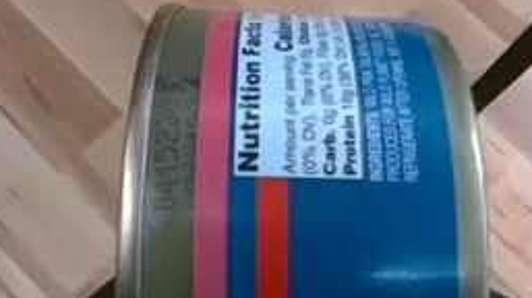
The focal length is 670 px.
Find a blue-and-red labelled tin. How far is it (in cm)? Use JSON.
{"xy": [301, 276], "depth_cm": 8.0}
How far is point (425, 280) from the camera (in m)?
0.081
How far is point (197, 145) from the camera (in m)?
0.084
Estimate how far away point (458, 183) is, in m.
0.085
